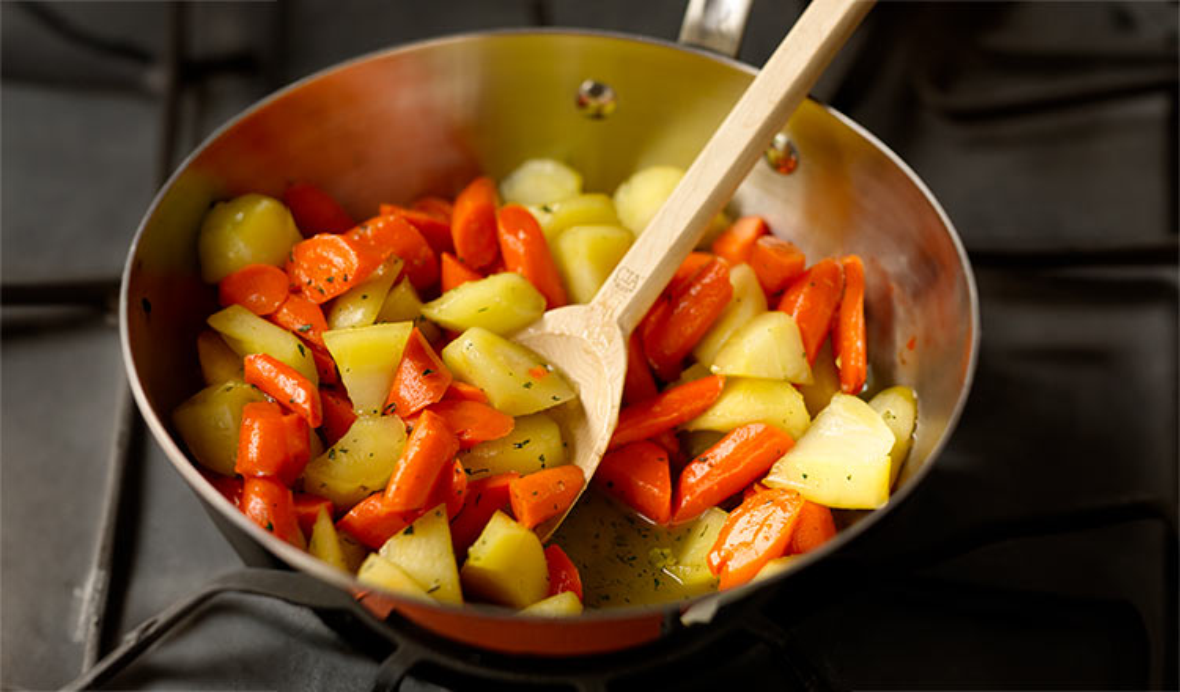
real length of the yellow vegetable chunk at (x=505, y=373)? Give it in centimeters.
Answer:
3.6
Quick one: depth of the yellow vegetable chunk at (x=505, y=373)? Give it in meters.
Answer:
0.418
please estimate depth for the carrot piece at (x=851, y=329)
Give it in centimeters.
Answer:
45.1
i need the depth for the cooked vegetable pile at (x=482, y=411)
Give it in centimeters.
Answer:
41.1
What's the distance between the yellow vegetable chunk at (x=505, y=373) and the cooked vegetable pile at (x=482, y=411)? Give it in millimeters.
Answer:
13
